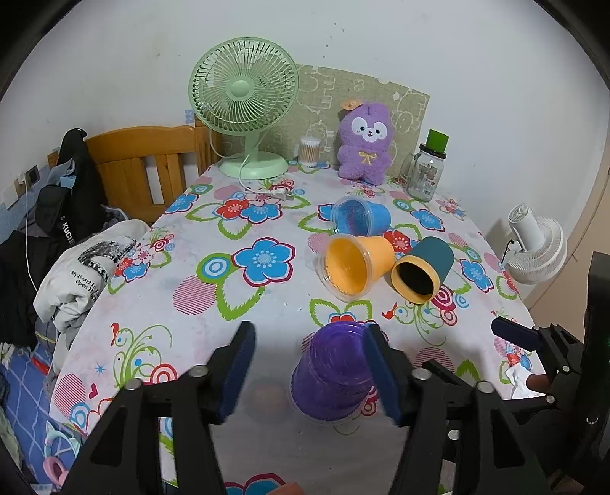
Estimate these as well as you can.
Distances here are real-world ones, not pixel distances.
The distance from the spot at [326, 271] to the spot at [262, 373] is 14.8 centimetres.
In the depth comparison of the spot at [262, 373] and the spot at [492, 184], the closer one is the spot at [262, 373].
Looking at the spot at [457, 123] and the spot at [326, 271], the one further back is the spot at [457, 123].
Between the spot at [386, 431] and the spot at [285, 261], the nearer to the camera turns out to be the spot at [386, 431].
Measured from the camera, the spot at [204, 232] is 34.2 centimetres away.
